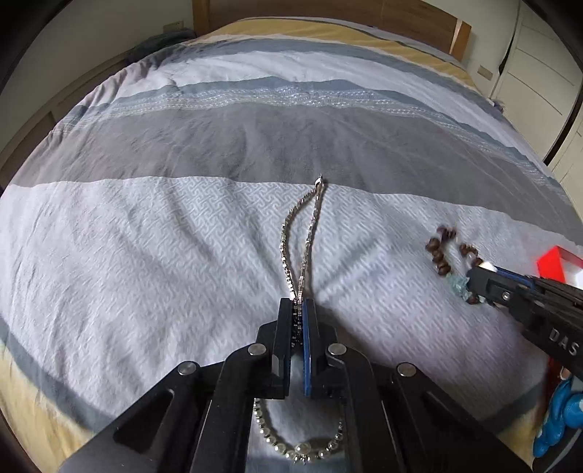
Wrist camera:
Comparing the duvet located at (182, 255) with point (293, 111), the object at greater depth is point (293, 111).
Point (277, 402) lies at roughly 0.090 meters from the camera.
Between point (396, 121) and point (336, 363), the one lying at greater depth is point (396, 121).
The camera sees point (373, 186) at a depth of 0.167 meters.
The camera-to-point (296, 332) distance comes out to 0.106 meters.
